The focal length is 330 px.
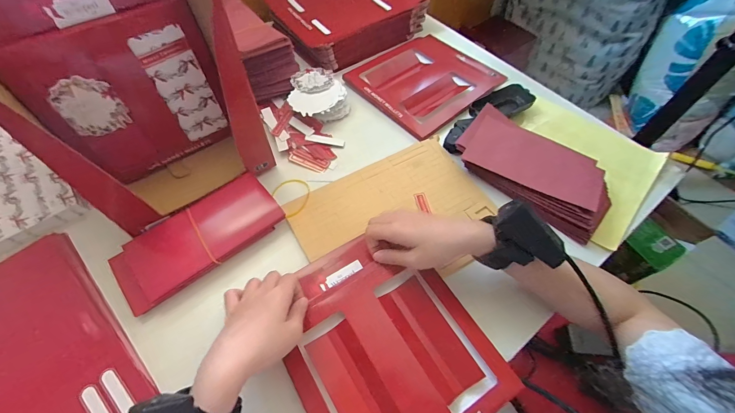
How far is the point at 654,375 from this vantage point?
294 mm

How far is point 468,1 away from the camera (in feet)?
3.623

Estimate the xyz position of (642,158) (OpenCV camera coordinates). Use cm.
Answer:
(41.6, -7.3, 49.3)

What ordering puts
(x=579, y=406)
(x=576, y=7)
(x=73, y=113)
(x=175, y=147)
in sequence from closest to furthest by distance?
(x=73, y=113) < (x=175, y=147) < (x=579, y=406) < (x=576, y=7)

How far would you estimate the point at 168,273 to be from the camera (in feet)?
1.249

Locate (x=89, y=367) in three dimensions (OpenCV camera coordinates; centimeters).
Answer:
(-28.4, 16.5, 33.3)

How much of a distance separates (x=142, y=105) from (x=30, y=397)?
33.0 centimetres

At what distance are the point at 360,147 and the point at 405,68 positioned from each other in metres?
0.242

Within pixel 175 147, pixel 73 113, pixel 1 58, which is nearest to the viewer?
pixel 1 58

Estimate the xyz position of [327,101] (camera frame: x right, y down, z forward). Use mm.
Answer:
(-63, -165, 514)

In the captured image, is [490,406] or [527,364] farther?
[527,364]

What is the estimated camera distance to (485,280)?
407 mm

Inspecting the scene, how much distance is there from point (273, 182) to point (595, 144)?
1.659 feet

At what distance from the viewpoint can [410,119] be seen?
53.5 centimetres

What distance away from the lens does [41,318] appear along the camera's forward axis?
35.7 cm

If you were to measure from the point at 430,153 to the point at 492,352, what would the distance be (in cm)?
28.5

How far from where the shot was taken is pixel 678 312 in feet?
2.055

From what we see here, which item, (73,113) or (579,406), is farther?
(579,406)

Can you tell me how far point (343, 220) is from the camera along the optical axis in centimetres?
43.7

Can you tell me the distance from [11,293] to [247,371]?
31.9 centimetres

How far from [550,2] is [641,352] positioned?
4.115ft

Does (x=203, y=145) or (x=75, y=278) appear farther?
(x=203, y=145)

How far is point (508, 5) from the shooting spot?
1237 mm
